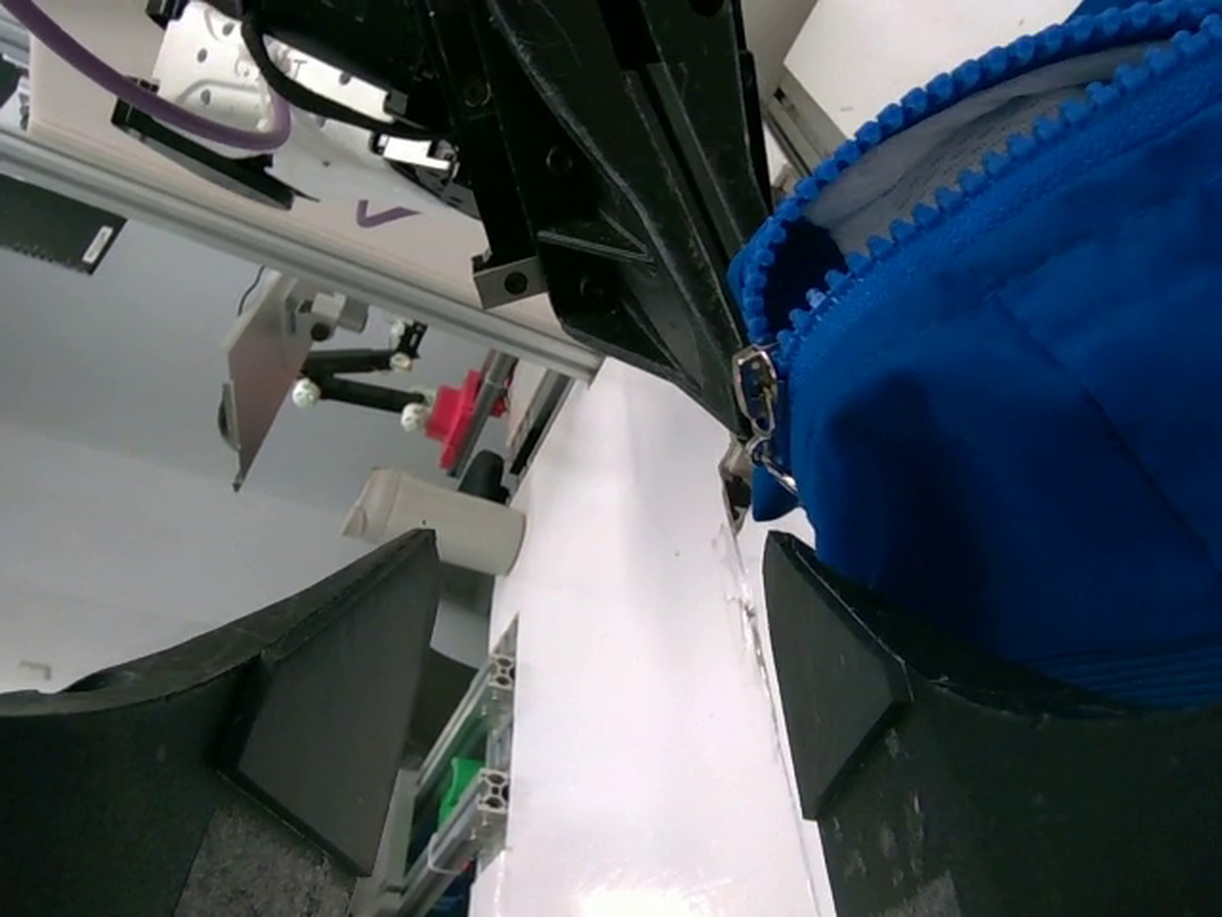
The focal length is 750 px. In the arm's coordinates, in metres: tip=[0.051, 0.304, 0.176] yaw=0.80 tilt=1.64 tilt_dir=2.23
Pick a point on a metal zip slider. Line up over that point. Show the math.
Metal zip slider: pixel (757, 383)
Spot straight below the gripper: (1159, 733)
Gap right in the picture ≈ 0.052 m (measured parallel to the ground, though from here the point appears left of the landing spot)
Gap up in the picture ≈ -0.006 m (measured parallel to the ground, though from here the point appears above the landing spot)
Picture right, in the arm's axes = (cos(yaw), sin(yaw)) = (cos(0.80), sin(0.80)) = (0.697, 0.717)
Picture up, in the arm's axes = (-sin(yaw), cos(yaw)) = (-0.717, 0.697)
Move = gap right × picture right + gap up × picture up = 0.052 × (0.697, 0.717) + (-0.006) × (-0.717, 0.697) = (0.041, 0.033) m
New position = tip + move = (0.051, 0.304) + (0.041, 0.033) = (0.092, 0.337) m
Length of the move = √(0.041² + 0.033²) = 0.053 m
Already lined up (within 0.02 m)? 0.053 ≥ 0.02, so no
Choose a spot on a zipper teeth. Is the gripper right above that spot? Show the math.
Zipper teeth: pixel (1089, 33)
Spot straight below the gripper: (1159, 733)
Gap right in the picture ≈ 0.110 m (measured parallel to the ground, though from here the point appears left of the landing spot)
Gap up in the picture ≈ 0.003 m
Picture right, in the arm's axes = (cos(yaw), sin(yaw)) = (cos(0.80), sin(0.80)) = (0.697, 0.717)
Picture up, in the arm's axes = (-sin(yaw), cos(yaw)) = (-0.717, 0.697)
Move = gap right × picture right + gap up × picture up = 0.110 × (0.697, 0.717) + 0.003 × (-0.717, 0.697) = (0.075, 0.081) m
New position = tip + move = (0.051, 0.304) + (0.075, 0.081) = (0.126, 0.385) m
Length of the move = √(0.075² + 0.081²) = 0.110 m
Lined up (within 0.02 m)? 0.110 ≥ 0.02, so no
